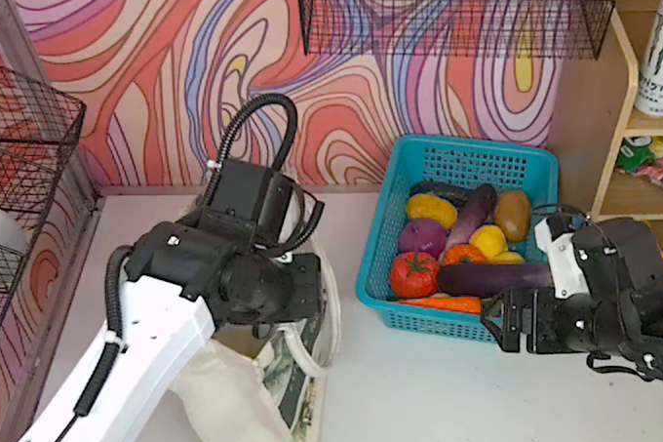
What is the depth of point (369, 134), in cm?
120.7
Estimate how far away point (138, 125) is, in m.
1.176
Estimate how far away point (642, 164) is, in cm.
96.3
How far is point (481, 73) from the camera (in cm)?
113.0
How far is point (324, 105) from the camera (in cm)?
115.9
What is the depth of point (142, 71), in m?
1.101
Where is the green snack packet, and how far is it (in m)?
(635, 152), 0.972 m
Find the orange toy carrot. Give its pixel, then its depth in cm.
(442, 301), 100.2 cm
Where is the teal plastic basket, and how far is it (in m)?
(531, 169), 1.172 m
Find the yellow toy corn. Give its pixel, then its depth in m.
(422, 206), 1.157 m
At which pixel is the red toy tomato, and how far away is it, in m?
(413, 274), 1.048 m
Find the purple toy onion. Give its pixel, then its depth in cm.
(421, 235), 108.9 cm
